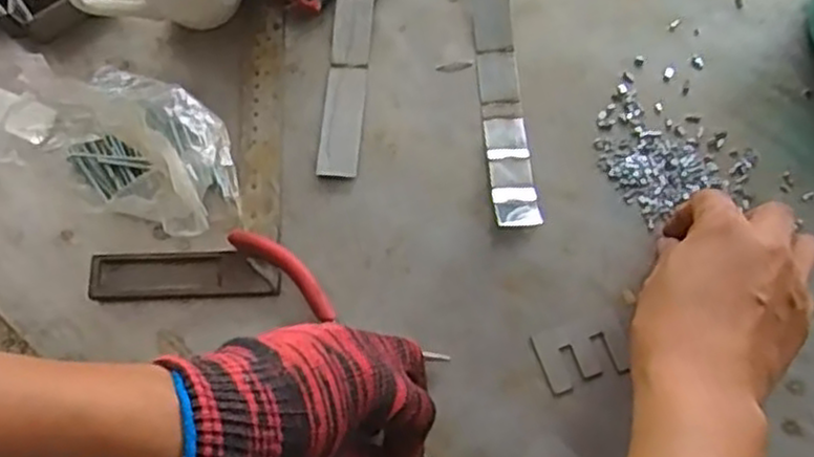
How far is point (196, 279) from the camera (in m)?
0.472
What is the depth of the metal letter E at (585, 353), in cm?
46.1
